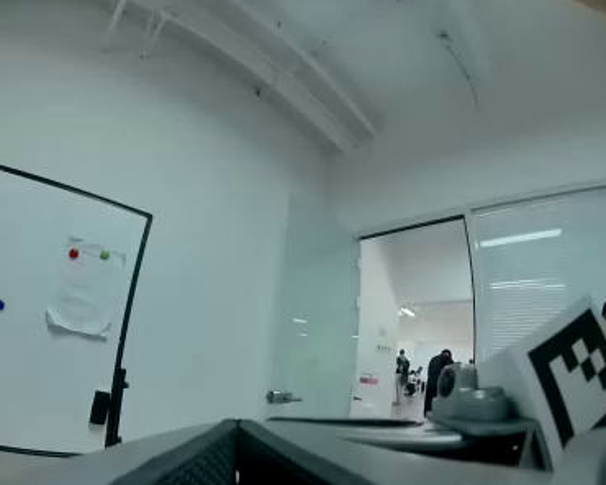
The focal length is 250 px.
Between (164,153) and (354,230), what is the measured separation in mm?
1708

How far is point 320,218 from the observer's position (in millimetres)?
2051

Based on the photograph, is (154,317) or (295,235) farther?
(295,235)

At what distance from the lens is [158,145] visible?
1.32m

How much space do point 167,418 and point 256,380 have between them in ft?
1.96

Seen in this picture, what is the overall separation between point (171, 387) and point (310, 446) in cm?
120.6

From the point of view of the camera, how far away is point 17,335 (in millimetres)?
370

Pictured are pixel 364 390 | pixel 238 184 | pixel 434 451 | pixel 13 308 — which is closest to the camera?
pixel 434 451

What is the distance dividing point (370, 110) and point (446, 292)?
2.18 m

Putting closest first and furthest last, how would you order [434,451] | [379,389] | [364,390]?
[434,451]
[364,390]
[379,389]

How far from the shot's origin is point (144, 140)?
1256mm

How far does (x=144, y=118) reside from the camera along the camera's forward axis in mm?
1295

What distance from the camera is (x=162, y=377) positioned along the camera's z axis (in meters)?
0.91

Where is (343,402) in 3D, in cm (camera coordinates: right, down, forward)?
(38.1, 123.8, 175.3)

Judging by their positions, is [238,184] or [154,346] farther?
[238,184]

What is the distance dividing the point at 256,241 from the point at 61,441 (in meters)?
1.53

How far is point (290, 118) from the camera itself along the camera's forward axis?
2599 mm

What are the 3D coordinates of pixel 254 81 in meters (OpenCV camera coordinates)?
(-0.376, -1.552, 2.226)

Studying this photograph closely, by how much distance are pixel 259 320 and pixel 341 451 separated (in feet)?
5.01

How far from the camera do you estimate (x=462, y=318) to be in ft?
10.01

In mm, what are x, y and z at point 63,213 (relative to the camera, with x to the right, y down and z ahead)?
(-754, -138, 575)

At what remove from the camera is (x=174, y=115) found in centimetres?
147.9

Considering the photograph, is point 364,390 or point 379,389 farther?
point 379,389
